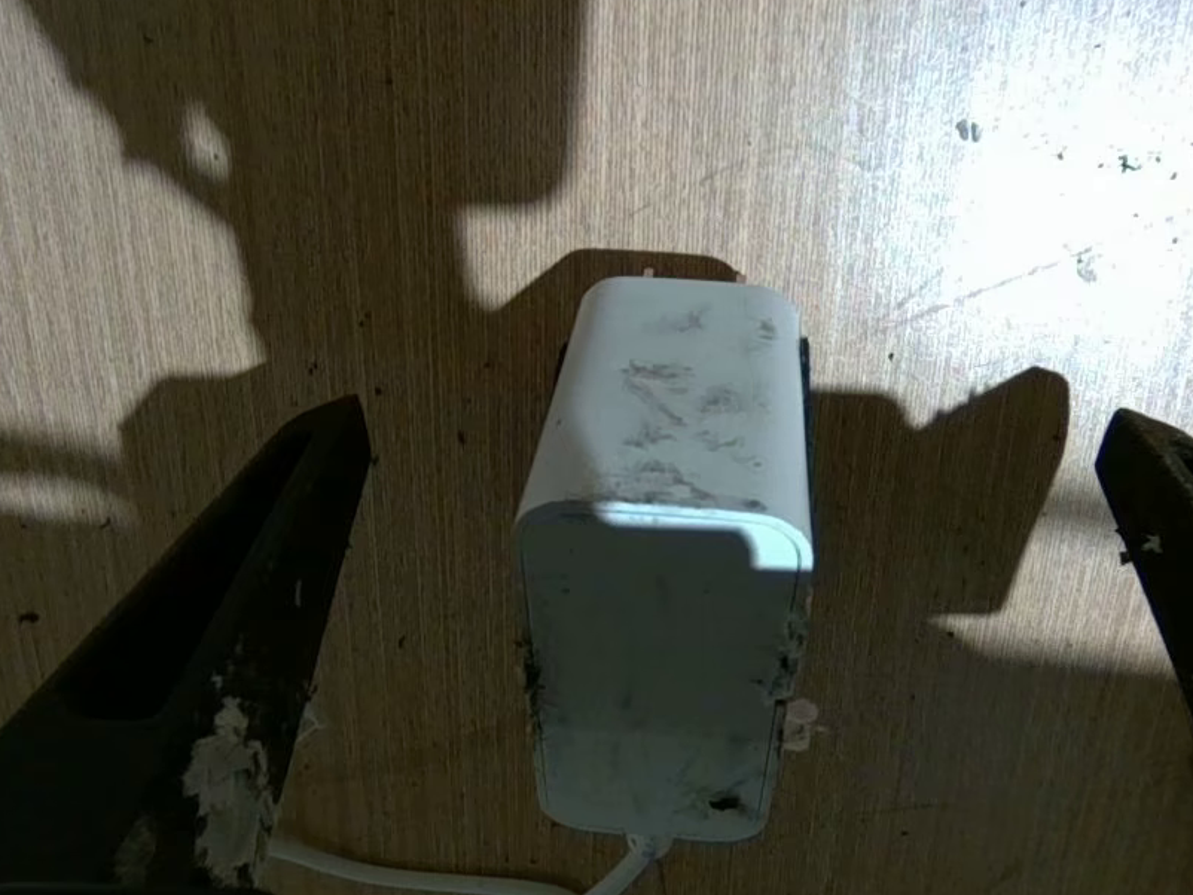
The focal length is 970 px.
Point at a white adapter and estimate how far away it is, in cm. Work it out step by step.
Location: (662, 527)
Edge pixels: (521, 559), (811, 559)
Size in pixels = 811 − 521 = 290 px
Real size ≈ 2.8 cm
Distance = focal length × real size / size in pixels = 970 × 2.8 / 290 = 9.4 cm
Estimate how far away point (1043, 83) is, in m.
0.13
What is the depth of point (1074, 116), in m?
0.13
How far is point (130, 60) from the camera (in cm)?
13.4
